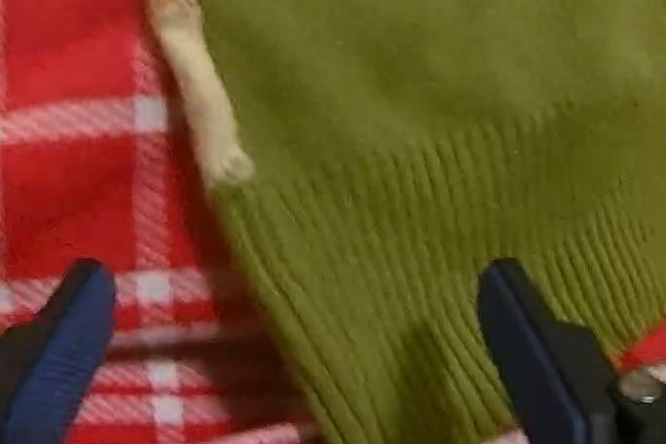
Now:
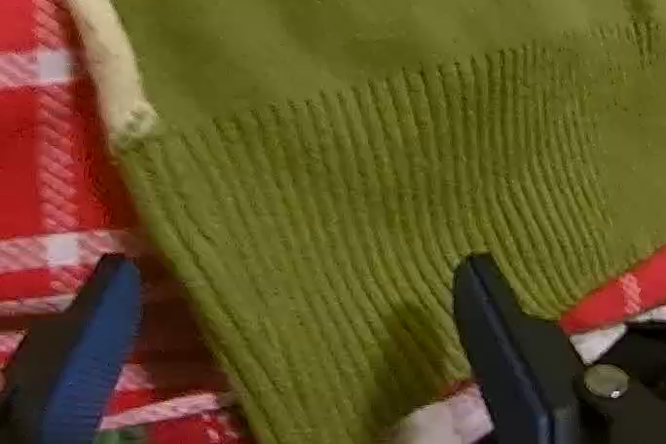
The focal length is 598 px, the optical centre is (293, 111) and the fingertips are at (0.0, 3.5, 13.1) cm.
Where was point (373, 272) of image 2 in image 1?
[448, 312]
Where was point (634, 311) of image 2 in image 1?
out of view
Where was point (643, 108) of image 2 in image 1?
out of view
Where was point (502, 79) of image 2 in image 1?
[571, 129]
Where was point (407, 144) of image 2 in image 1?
[483, 192]
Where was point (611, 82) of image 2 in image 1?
out of view
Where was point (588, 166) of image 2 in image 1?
[648, 211]
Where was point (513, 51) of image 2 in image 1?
[580, 101]
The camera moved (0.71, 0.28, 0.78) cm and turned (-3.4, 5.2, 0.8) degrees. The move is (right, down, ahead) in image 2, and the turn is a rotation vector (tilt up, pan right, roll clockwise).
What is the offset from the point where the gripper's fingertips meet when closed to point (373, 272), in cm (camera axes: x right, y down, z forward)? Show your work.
Match in image 1: (448, 312)
Lens distortion: too large to triangulate
Depth by eye ≈ 12.7 cm
Right of the camera = (x - centre x) * depth / focal length = (373 - 293) * 12.7 / 598 = 1.7 cm
Down from the camera = (y - centre y) * depth / focal length = (272 - 111) * 12.7 / 598 = 3.4 cm
From the fingertips = (right, down, depth) - fingertips = (1.7, 3.4, 12.7) - (0.0, 3.5, 13.1) = (1.7, -0.1, -0.4) cm
Would the fingertips close on that exact spot? yes
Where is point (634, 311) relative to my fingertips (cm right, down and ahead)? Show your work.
Match in image 1: out of view, so can't triangulate
Depth by eye ≈ 15.6 cm
Right of the camera ≈ 10.6 cm
Down from the camera ≈ 6.2 cm
From the fingertips = (right, down, depth) - fingertips = (10.6, 6.2, 15.6) - (0.0, 3.5, 13.1) = (10.6, 2.7, 2.5) cm
Would the fingertips close on that exact spot? no
